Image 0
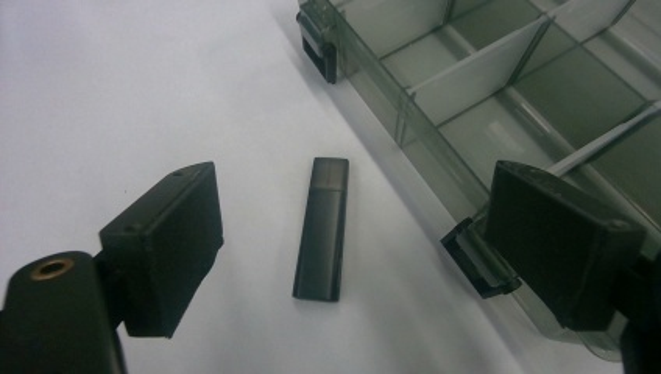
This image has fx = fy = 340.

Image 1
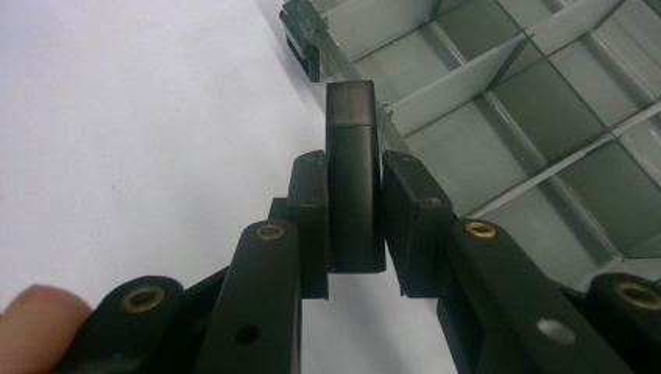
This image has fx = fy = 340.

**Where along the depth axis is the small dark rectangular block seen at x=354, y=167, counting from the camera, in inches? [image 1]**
3.9 inches

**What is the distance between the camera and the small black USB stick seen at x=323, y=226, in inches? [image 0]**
5.5 inches

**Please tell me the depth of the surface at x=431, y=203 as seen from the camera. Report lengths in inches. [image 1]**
2.9 inches

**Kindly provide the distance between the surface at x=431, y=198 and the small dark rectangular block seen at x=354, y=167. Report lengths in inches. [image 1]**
1.1 inches

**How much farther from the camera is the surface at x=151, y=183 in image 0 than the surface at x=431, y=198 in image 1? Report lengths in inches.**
3.5 inches

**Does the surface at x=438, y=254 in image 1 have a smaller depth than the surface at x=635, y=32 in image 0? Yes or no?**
yes

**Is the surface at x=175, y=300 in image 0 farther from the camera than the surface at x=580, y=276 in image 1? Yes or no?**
no

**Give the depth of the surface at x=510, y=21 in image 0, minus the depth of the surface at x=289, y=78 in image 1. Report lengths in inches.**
-1.4 inches

